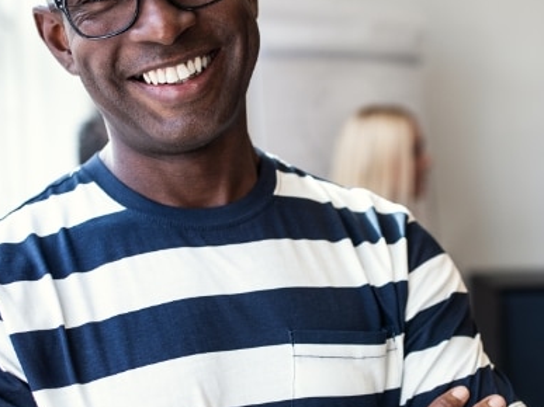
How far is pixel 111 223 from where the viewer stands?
44.3 inches

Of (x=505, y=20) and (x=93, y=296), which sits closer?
(x=93, y=296)

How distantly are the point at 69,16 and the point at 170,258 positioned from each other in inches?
10.5

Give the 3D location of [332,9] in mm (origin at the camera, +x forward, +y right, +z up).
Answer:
(3320, 188, 607)

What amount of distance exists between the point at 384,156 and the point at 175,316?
7.49 feet

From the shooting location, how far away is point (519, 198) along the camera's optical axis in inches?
170

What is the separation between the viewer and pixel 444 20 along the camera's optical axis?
424 cm

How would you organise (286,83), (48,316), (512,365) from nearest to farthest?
(48,316), (286,83), (512,365)

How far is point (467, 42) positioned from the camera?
4.25 metres

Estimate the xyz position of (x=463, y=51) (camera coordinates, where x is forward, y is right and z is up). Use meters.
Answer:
(4.25, 0.77, 0.62)

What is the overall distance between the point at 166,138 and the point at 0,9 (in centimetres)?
201

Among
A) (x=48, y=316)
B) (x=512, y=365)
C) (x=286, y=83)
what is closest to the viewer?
(x=48, y=316)

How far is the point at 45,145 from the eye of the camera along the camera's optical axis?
10.7ft

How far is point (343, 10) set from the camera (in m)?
3.36

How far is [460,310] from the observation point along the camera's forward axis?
47.7 inches

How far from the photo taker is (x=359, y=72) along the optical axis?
3.37m

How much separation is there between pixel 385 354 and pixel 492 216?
3.26 meters

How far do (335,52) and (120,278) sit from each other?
231 cm

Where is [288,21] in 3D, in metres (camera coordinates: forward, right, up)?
(3.22, 0.05, 0.55)

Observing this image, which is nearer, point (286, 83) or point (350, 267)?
point (350, 267)

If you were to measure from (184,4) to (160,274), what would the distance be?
0.27 metres

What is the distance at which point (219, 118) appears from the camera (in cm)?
112

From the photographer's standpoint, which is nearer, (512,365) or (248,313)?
(248,313)
